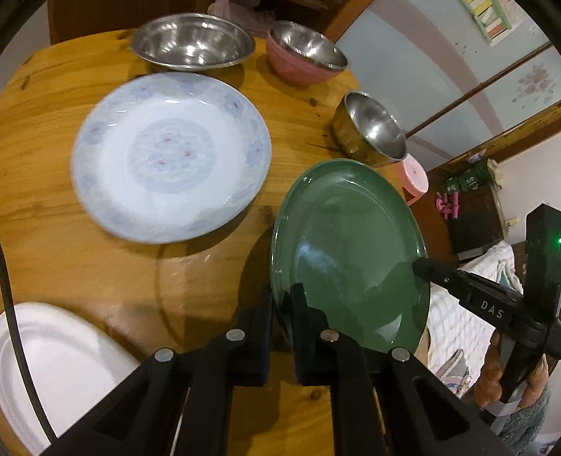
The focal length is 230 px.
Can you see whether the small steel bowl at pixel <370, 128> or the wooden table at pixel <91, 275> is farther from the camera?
small steel bowl

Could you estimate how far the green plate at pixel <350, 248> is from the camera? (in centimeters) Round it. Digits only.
16

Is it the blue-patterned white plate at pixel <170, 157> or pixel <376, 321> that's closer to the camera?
pixel <376, 321>

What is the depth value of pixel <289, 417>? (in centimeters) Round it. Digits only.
17

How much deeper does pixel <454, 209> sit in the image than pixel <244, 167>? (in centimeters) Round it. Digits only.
140

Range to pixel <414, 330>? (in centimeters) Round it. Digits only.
16

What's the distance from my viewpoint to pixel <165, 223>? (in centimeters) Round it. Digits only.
16

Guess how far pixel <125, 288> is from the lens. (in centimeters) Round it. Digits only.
15

